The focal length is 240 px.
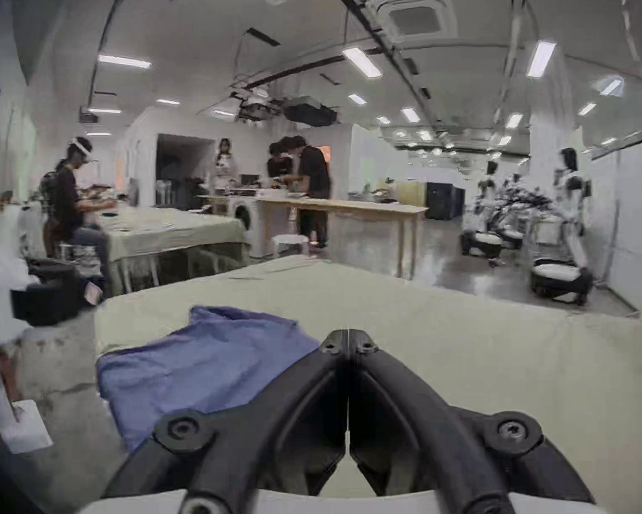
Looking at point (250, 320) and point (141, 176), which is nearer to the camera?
point (250, 320)

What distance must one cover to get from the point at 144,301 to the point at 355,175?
7069 mm

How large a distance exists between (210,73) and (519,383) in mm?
8517

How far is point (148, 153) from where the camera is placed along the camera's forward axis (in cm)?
493.8

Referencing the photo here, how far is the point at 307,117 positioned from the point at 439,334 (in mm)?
7568

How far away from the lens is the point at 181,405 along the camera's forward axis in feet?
1.22

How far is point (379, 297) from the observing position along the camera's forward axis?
938 mm

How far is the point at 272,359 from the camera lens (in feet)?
1.81

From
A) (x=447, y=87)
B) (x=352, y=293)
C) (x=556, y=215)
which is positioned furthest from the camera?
(x=447, y=87)

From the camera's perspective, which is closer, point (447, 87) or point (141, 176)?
point (141, 176)

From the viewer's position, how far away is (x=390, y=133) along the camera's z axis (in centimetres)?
731.8

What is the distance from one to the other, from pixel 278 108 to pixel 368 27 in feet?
16.35

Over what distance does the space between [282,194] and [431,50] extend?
606.3cm

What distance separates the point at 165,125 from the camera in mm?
5093

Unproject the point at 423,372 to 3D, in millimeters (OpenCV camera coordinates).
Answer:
(238, 287, 502)

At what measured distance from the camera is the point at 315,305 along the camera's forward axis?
86.7 cm

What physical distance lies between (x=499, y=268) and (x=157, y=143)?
7989 millimetres

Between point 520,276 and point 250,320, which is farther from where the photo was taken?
point 520,276

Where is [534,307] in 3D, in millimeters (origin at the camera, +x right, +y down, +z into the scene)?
(901, 250, 738)

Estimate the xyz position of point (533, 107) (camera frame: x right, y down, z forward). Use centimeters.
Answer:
(486.1, -338.4, 323.6)

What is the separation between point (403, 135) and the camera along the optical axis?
7126 mm

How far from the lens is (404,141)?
7.16m

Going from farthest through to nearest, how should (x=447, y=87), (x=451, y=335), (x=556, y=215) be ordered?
1. (x=447, y=87)
2. (x=556, y=215)
3. (x=451, y=335)
